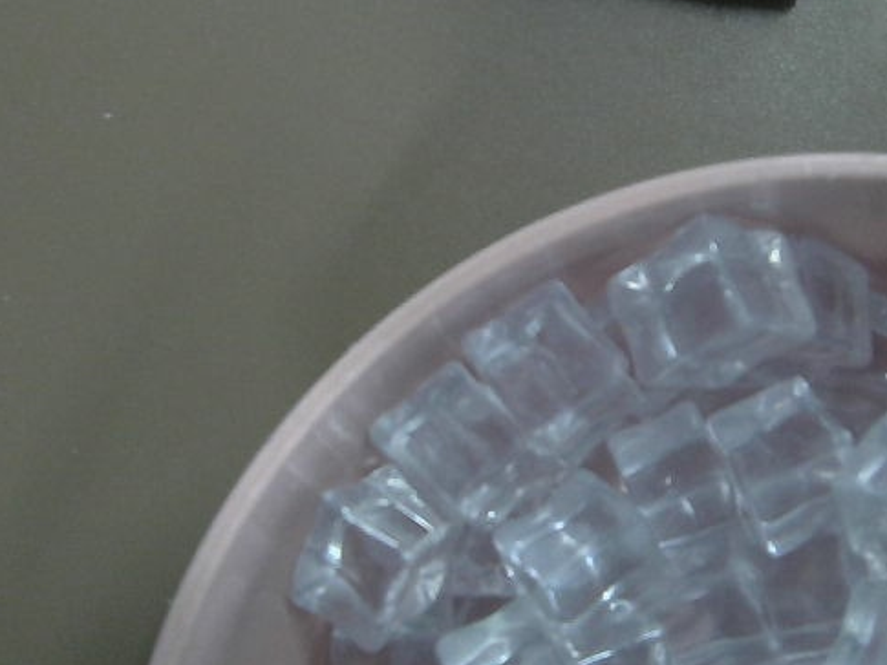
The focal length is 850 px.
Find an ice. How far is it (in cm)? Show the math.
Pixel: (781, 443)
Edge pixels: (758, 393), (821, 525)
Size in the image = sqrt((821 - 758)^2 + (525 - 393)^2) = 146 px
Actual size ≈ 2.8 cm
Depth = focal length * actual size / size in the image = 850 * 2.8 / 146 = 16.3 cm
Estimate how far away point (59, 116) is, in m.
0.219
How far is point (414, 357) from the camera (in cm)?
16.6
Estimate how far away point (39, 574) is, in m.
0.212
